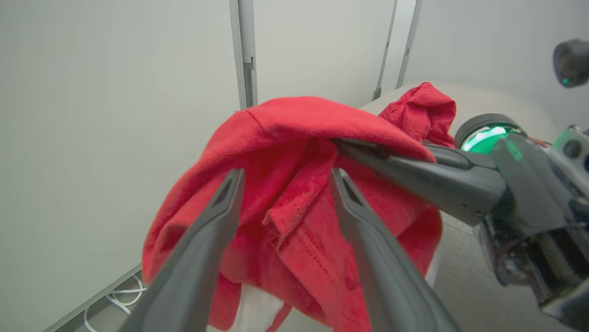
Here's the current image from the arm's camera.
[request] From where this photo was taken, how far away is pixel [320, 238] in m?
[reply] 0.114 meters
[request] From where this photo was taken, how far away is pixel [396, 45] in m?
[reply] 1.347 meters
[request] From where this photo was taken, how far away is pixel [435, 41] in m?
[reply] 1.192 meters
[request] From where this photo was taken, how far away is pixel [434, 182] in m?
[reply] 0.103 meters
